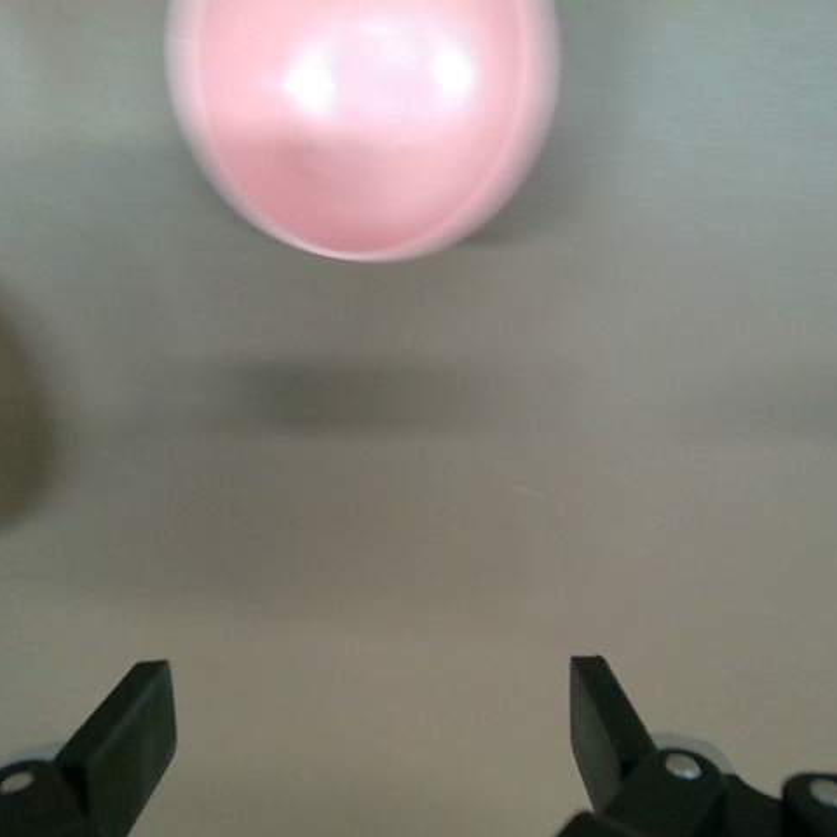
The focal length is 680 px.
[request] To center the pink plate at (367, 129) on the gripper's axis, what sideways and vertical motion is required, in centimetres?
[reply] Go 1.0 centimetres left and 16.8 centimetres up.
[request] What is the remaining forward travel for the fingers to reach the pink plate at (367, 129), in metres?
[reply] 0.143 metres or so.
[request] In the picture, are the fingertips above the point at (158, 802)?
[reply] Yes.
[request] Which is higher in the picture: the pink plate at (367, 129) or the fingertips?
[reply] In the picture, the pink plate at (367, 129) appears higher than the fingertips.
